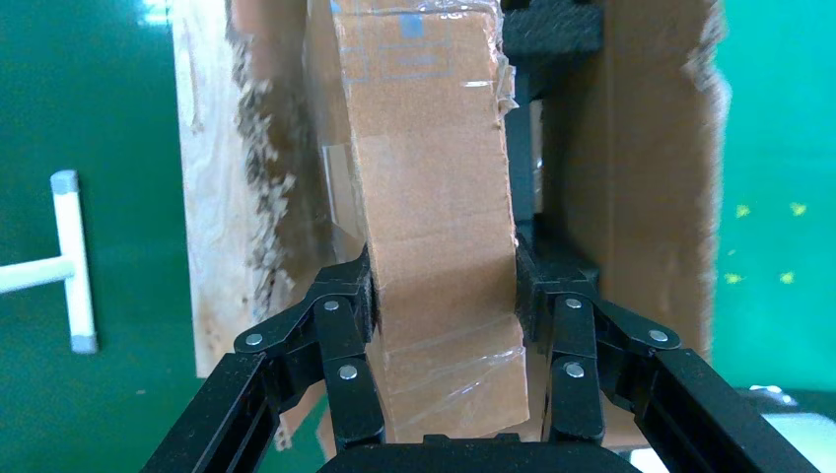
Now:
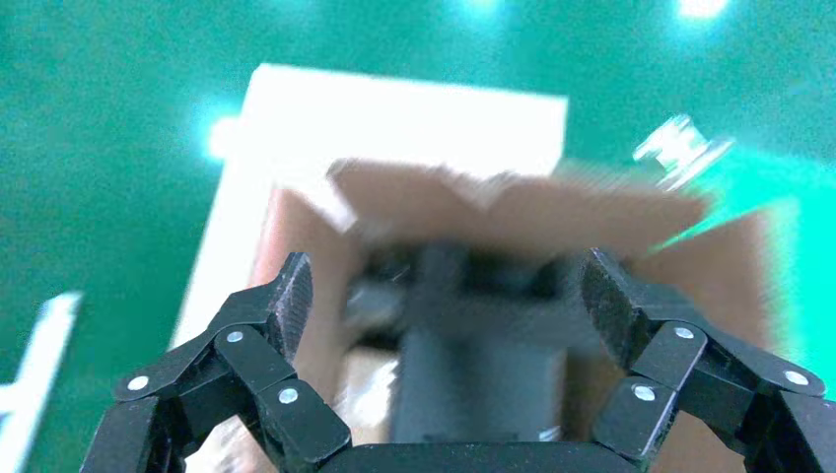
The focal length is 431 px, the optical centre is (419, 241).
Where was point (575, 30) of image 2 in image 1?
out of view
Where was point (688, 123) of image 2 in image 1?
out of view
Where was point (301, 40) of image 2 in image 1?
out of view
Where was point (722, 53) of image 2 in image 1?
out of view
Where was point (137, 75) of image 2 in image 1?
out of view
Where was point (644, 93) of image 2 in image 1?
out of view
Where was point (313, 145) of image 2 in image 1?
out of view
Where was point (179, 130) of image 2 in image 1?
out of view
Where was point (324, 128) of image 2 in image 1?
out of view
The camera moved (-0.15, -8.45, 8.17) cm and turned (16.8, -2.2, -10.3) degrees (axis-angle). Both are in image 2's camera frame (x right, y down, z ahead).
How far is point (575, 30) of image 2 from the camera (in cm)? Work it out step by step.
Match in image 1: out of view, so can't triangulate
Depth by eye ≈ 43.7 cm
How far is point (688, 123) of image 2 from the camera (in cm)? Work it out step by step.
Match in image 1: out of view, so can't triangulate
Depth by eye ≈ 41.6 cm
